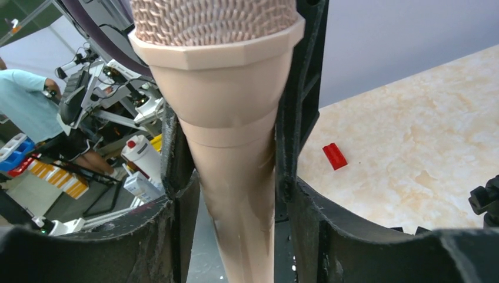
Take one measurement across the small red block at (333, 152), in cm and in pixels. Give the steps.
Real size ≈ 5.7 cm
Opposite edges: (329, 145), (341, 167)
Size in pixels = √((341 - 329)² + (167 - 145)²) = 25 px
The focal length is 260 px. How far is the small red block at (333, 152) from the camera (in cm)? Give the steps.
Distance = focal length · real size / size in pixels = 260 · 5.7 / 25 = 59.3 cm
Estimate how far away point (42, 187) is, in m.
3.333
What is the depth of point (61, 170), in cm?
293.6
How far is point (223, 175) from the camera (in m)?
0.097
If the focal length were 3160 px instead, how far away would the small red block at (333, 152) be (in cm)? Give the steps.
Distance = focal length · real size / size in pixels = 3160 · 5.7 / 25 = 720.5 cm
